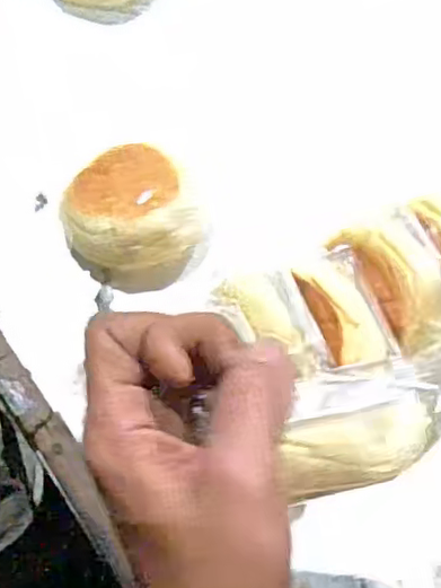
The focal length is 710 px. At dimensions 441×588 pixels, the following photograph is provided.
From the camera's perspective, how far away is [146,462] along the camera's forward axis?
22.0 centimetres

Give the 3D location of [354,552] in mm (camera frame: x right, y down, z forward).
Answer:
(80, 155, 422)

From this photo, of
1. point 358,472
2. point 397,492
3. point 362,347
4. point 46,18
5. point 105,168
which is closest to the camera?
point 358,472

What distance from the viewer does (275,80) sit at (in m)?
0.610

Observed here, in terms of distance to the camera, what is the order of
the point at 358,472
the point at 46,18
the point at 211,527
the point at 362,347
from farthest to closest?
the point at 46,18 → the point at 362,347 → the point at 358,472 → the point at 211,527

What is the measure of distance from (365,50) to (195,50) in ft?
0.462

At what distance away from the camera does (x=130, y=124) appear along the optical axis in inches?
22.90

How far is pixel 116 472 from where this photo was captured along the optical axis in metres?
0.218

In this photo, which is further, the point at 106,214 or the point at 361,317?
the point at 106,214

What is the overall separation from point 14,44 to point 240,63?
18.6cm

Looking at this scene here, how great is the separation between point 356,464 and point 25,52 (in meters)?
0.468

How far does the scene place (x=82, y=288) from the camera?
506mm

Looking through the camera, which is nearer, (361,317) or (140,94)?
(361,317)

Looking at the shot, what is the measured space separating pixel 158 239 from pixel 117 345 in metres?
0.219

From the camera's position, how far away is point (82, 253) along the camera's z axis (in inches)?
18.08

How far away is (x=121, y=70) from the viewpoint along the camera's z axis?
59.9cm

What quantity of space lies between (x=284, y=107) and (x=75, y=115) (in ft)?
0.563

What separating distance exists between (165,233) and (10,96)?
0.207m

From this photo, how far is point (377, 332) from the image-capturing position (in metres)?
0.391

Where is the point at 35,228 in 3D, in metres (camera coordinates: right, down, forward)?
(-0.136, -0.048, 0.518)

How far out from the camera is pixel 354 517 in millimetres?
429

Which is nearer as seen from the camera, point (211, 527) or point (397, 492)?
point (211, 527)

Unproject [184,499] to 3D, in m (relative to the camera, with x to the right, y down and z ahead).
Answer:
(-0.011, 0.061, 0.208)
